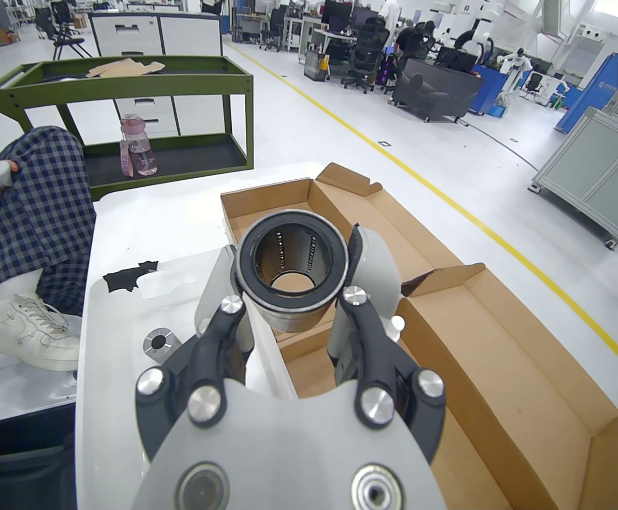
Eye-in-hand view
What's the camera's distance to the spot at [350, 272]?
I'd estimate 0.10 meters.
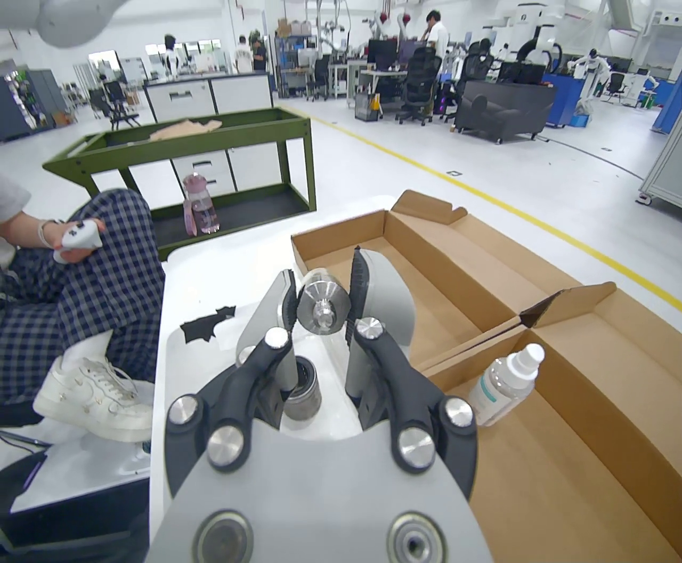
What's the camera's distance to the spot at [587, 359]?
I'd estimate 0.27 meters.
